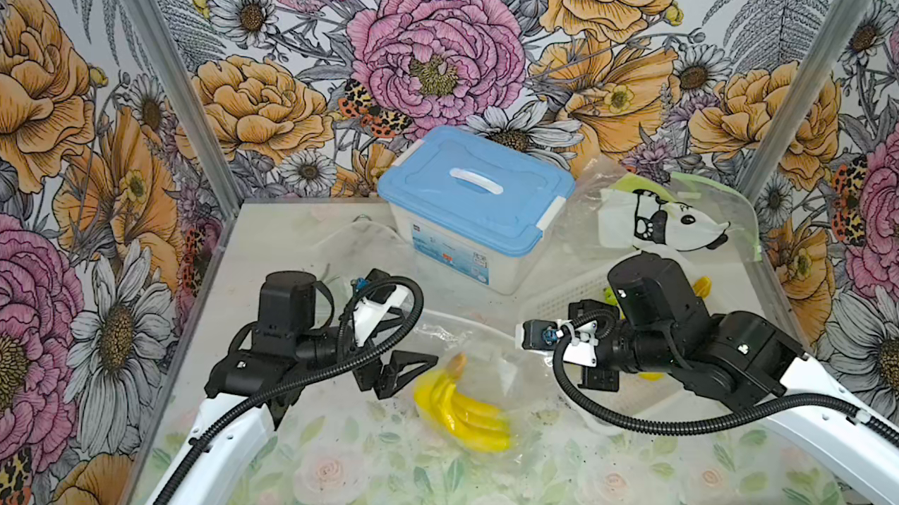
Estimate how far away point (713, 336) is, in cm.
50.4
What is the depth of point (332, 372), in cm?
48.3
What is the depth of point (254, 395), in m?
0.53
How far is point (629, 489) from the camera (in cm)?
83.9
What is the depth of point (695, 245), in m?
1.07
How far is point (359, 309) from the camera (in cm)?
64.7
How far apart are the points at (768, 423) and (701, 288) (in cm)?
49.6
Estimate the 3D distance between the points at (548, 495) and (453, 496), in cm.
14.8
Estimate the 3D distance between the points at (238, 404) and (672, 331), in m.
0.41
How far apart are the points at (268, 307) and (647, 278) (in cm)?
40.0
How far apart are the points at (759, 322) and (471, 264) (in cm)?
61.4
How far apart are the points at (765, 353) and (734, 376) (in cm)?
3.7
